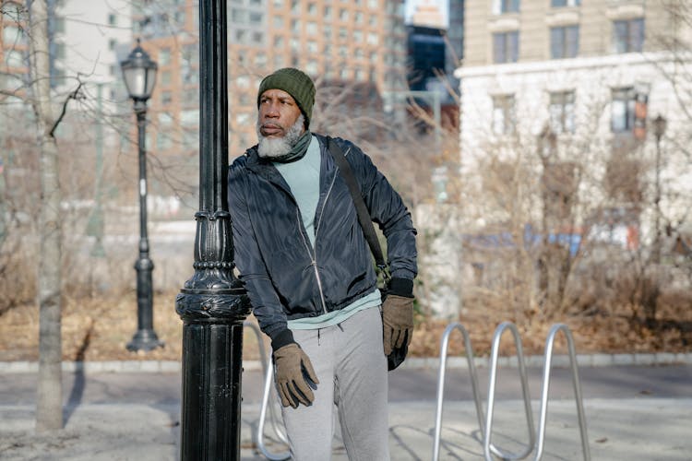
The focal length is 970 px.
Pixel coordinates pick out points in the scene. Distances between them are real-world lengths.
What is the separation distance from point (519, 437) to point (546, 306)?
5.69 m

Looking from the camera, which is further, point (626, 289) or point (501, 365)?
point (626, 289)

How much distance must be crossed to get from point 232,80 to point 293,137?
11581mm

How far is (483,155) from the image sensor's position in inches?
524

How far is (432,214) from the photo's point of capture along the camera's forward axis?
1286 centimetres

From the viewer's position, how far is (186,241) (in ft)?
76.3

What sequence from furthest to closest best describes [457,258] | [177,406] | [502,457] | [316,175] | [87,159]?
[87,159] > [457,258] > [177,406] > [502,457] > [316,175]

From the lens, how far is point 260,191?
11.5 feet

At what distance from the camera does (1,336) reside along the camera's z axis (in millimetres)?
12320

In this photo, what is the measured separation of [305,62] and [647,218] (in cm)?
884

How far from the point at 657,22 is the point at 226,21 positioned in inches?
924

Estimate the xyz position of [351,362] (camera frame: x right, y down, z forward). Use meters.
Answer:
(0.02, 0.48, 3.50)

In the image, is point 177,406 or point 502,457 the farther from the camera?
point 177,406

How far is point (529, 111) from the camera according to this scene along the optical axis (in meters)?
13.1

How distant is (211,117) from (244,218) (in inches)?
16.5

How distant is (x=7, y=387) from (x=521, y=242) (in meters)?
6.29

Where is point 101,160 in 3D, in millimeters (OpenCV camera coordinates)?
(-3981, -1132, 15805)

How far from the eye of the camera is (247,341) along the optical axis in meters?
12.2

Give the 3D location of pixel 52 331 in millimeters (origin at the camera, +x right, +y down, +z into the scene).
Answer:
(-2062, 709, 6824)

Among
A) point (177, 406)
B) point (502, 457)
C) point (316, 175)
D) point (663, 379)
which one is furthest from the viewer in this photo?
point (663, 379)

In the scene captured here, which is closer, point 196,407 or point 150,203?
point 196,407

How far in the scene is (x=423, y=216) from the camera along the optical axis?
1289 centimetres

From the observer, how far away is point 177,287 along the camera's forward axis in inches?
622
